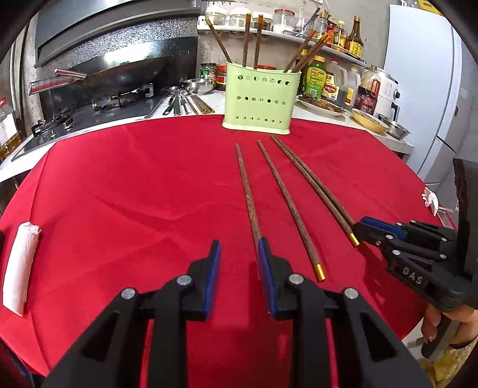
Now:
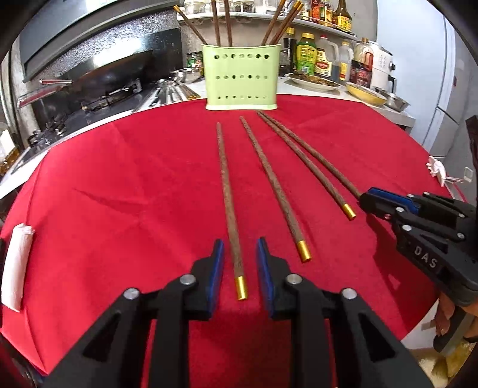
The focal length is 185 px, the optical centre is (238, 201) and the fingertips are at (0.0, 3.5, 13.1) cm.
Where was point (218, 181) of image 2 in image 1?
[241, 204]
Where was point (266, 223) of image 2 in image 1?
[286, 246]
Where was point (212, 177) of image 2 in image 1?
[233, 199]
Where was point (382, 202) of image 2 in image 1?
[374, 231]
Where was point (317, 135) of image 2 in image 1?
[324, 162]
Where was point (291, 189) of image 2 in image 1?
[307, 217]
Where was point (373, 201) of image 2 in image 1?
[366, 229]
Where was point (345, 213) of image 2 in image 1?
[350, 241]
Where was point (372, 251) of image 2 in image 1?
[362, 274]
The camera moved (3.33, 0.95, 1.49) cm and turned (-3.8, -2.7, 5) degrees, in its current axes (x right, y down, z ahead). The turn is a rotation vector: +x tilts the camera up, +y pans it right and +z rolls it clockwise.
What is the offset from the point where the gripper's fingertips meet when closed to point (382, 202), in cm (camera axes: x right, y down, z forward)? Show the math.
Match in image 1: (374, 231)
Lens distortion: too large to triangulate
Depth: about 12.8 cm
Right of the camera: about 12.9 cm
Down from the camera: about 0.1 cm
Offset = (right, down, depth) - fingertips = (12.9, 0.1, 12.8) - (0.0, 3.5, 13.1) = (12.9, -3.4, -0.3) cm
Is that point where the fingertips would close? no
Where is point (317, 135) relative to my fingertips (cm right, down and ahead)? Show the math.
Match in image 1: (324, 162)
Lens distortion: too large to triangulate
Depth: about 25.4 cm
Right of the camera: about 12.1 cm
Down from the camera: about -10.2 cm
Offset = (right, down, depth) - fingertips = (12.1, -10.2, 25.4) - (0.0, 3.5, 13.1) = (12.1, -13.7, 12.3) cm
Is that point where the fingertips would close? no
